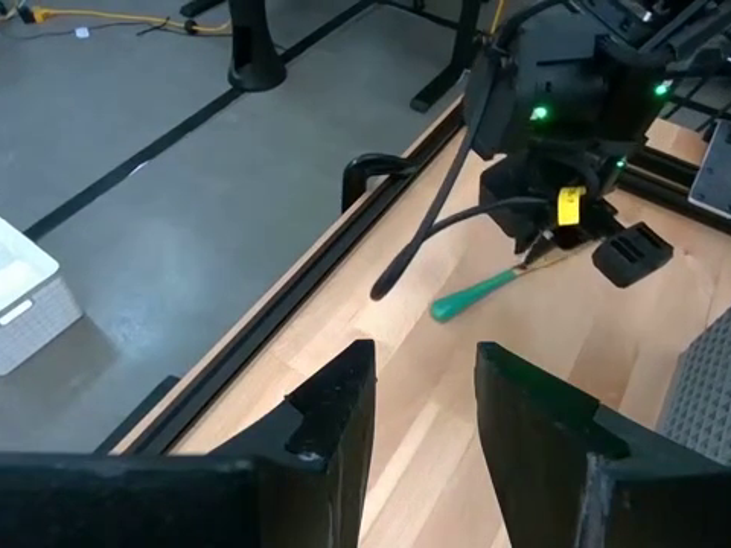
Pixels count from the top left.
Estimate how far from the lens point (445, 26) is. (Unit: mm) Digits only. 2542
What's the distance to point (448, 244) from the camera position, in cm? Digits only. 52.6
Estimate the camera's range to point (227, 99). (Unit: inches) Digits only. 82.0
